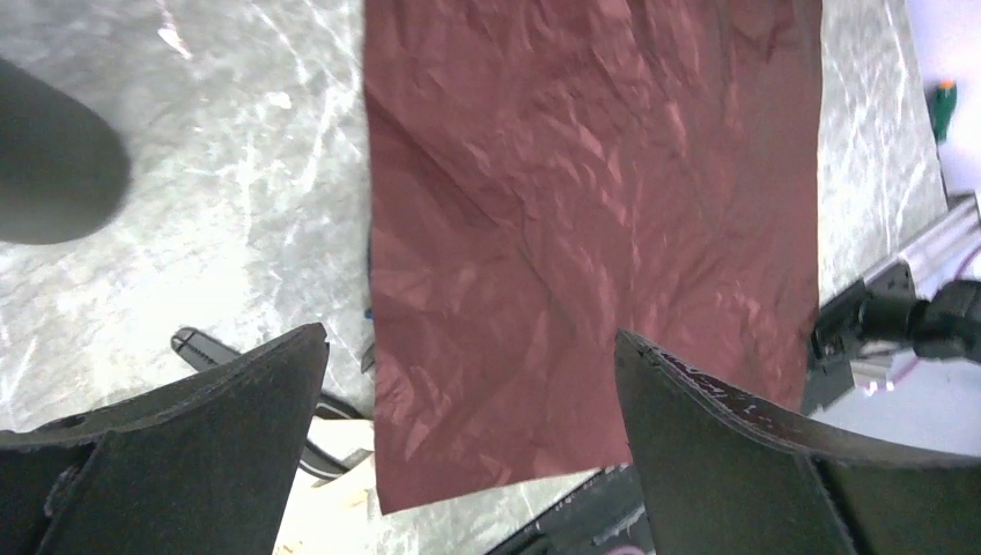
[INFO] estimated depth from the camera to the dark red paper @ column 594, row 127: 47.8 cm.
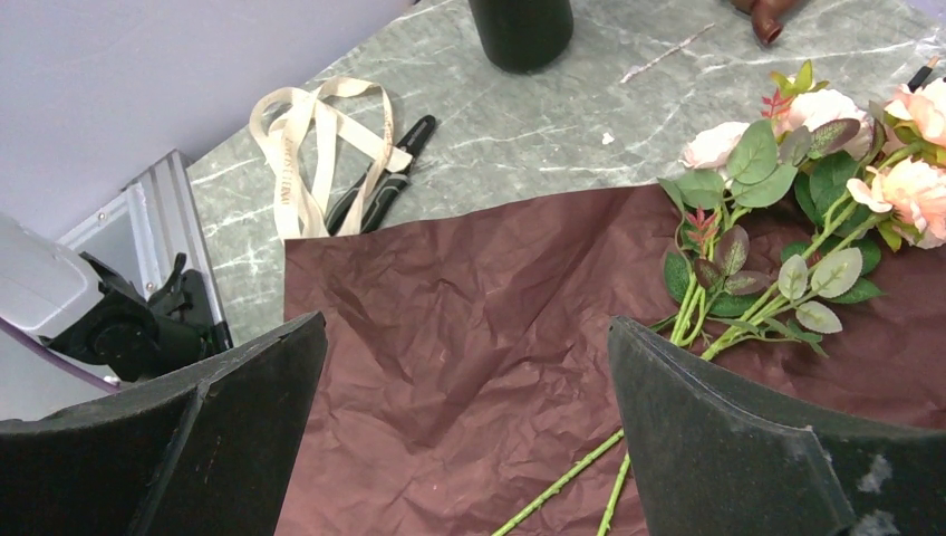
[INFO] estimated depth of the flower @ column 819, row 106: 34.6 cm.
